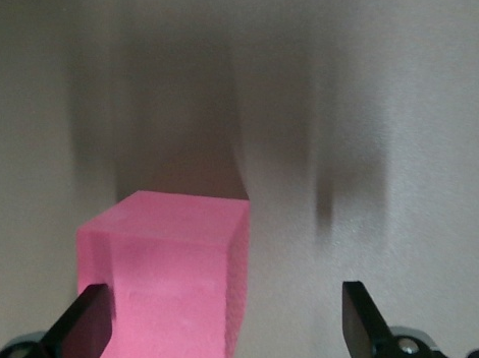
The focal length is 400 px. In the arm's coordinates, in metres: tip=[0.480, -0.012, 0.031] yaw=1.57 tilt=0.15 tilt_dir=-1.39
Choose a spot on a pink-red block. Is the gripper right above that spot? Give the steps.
Pink-red block: at (170, 281)
Where the gripper would land: (227, 288)
Error right in the image ≈ -0.017 m
Error up in the image ≈ 0.013 m
Image right, in the arm's axes = (cos(yaw), sin(yaw)) = (cos(1.57), sin(1.57)) = (0.001, 1.000)
Image up, in the arm's axes = (-sin(yaw), cos(yaw)) = (-1.000, 0.001)
Move = error right × image right + error up × image up = -0.017 × (0.001, 1.000) + 0.013 × (-1.000, 0.001) = (-0.013, -0.017) m
New position = tip + move = (0.480, -0.012) + (-0.013, -0.017) = (0.467, -0.029) m
Distance to move = √((-0.013)² + (-0.017)²) = 0.021 m
Lined up (within 0.02 m)? 0.021 ≥ 0.02, so no
